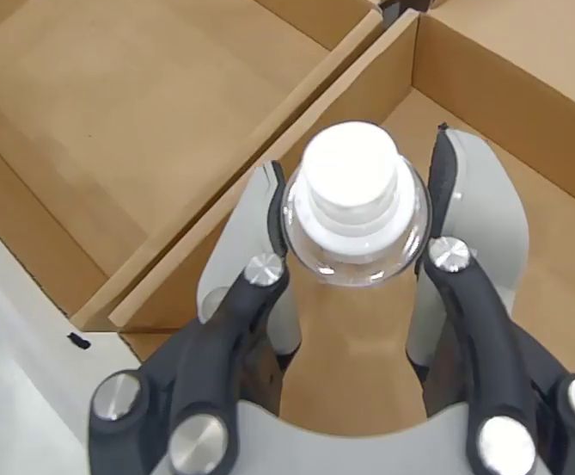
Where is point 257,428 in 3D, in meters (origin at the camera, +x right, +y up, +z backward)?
(-0.004, -0.028, -0.069)

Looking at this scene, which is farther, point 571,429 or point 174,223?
point 174,223

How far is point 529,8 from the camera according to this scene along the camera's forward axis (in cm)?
19.1

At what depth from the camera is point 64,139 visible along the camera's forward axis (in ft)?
0.979

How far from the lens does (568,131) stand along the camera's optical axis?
7.19 inches

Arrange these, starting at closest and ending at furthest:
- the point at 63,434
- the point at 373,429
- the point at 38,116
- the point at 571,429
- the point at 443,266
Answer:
the point at 571,429
the point at 443,266
the point at 373,429
the point at 63,434
the point at 38,116

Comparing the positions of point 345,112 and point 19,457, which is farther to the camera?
point 19,457

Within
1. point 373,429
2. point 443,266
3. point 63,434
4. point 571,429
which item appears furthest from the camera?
point 63,434

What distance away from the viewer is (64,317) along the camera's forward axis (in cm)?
19.8

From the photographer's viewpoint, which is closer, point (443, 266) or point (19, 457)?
point (443, 266)

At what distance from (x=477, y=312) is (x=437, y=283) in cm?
1.1

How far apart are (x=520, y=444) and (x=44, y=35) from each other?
39.1 centimetres

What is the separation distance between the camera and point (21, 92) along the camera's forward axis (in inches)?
12.41

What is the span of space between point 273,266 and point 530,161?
0.664 feet

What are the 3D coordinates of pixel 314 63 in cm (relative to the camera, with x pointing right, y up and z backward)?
(1.4, 11.9, -27.1)

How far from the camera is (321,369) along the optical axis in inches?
9.26

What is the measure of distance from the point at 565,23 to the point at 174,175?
253 millimetres

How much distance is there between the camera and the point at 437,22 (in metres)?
0.189

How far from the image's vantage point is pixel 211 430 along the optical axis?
0.067 m

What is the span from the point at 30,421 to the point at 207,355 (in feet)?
0.793

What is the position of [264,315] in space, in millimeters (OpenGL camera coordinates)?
(-5, -15, -89)

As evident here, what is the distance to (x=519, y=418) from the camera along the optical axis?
6.1 cm

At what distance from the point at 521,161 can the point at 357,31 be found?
0.129 metres
